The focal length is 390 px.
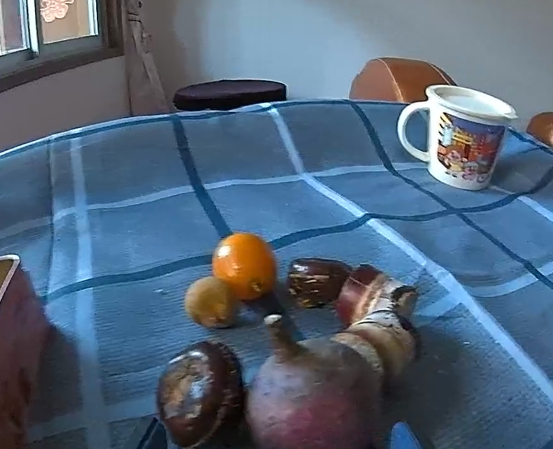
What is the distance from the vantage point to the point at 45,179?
32.5cm

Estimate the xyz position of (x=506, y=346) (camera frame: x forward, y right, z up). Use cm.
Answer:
(17.9, 12.6, -5.9)

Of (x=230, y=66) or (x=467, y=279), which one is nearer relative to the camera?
(x=467, y=279)

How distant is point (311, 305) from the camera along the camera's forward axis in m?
0.210

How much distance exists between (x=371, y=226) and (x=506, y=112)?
22.7 centimetres

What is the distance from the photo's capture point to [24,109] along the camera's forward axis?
1351 mm

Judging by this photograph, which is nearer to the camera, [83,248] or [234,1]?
[83,248]

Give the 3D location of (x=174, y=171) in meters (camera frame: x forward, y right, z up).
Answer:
(0.356, -0.094, 0.052)

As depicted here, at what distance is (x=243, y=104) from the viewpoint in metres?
2.037

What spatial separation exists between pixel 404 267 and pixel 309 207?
0.344 ft

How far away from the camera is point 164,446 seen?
93 millimetres

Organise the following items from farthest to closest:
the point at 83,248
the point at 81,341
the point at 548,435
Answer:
the point at 83,248, the point at 81,341, the point at 548,435

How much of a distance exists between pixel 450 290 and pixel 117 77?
7.668ft

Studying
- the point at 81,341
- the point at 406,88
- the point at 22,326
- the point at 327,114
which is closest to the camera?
the point at 22,326

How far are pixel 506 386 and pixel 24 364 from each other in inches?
9.46

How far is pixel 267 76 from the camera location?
8.023 feet

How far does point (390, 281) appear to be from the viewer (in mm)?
184

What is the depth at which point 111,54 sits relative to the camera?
199.4cm

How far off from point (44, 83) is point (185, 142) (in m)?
1.547

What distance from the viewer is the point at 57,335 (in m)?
0.189

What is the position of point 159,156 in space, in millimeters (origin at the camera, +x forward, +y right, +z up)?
(361, -109, 68)

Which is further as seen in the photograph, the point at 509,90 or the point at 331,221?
the point at 509,90

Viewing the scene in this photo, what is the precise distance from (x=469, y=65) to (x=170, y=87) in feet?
6.400
